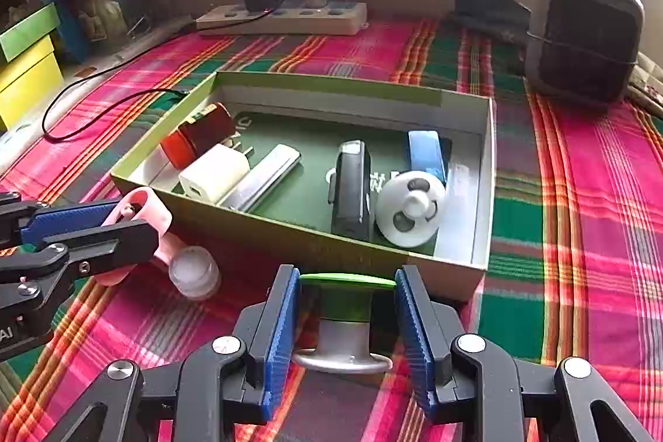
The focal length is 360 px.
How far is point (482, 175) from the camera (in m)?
0.225
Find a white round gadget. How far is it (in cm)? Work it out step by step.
Location: (409, 203)
Endpoints: (377, 201), (440, 216)
Size in pixels = sqrt((440 - 377)^2 + (216 - 201)^2) = 65 px
Real size ≈ 3.7 cm
Depth = focal length * real size / size in pixels = 360 * 3.7 / 65 = 20.5 cm
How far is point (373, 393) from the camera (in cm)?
14.6
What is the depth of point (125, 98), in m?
0.333
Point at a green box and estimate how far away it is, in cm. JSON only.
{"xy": [464, 119], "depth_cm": 26.2}
